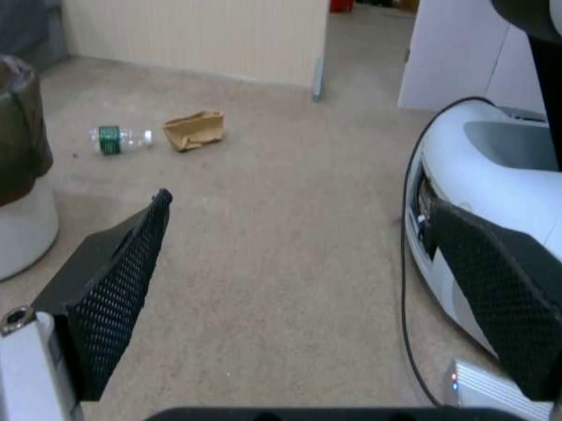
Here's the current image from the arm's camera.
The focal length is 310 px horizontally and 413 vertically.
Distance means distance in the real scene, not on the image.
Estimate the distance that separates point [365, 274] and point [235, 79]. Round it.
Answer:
around 107 cm
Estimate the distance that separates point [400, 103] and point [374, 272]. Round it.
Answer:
around 94 cm
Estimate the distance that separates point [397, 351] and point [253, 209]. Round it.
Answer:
around 42 cm
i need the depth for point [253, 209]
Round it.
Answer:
around 80 cm
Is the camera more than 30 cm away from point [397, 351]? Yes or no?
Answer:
yes
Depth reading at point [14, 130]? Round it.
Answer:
around 51 cm
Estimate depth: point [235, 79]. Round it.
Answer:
around 147 cm
